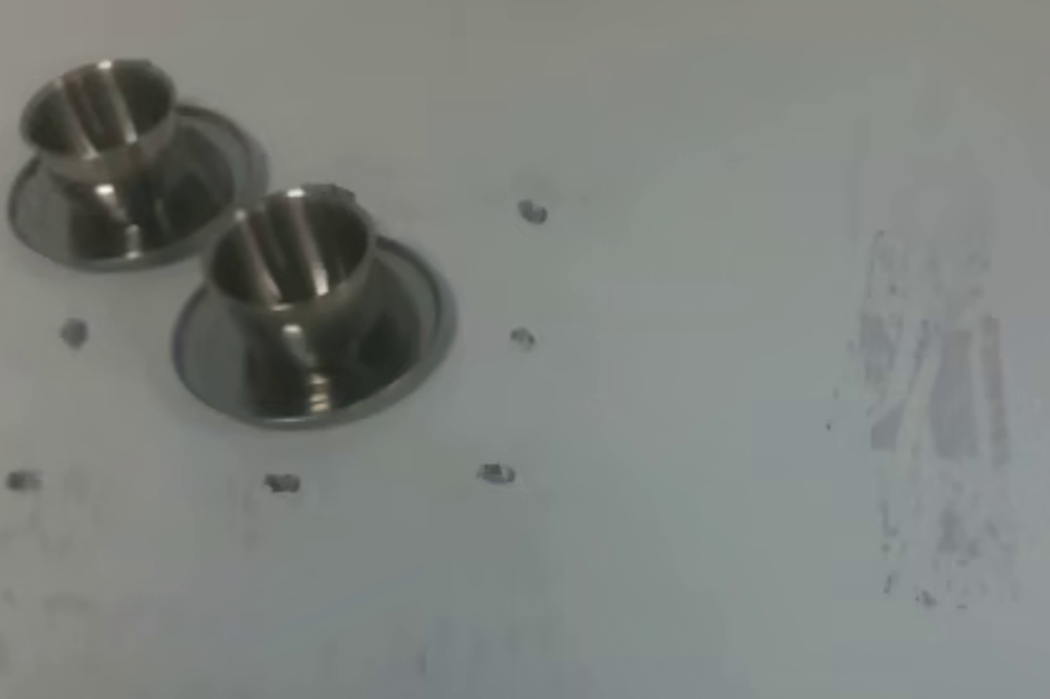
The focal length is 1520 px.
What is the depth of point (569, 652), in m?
0.44
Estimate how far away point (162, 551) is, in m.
0.48
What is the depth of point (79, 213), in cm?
57.7
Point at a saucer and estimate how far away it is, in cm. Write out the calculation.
Location: (152, 223)
Endpoints: (22, 240), (261, 153)
Apparent span = sqrt((261 - 22)**2 + (240 - 153)**2) = 254 px
Physical span ~ 9.7 cm
Distance = focal length * physical span / apparent span = 1520 * 9.7 / 254 = 58.0 cm
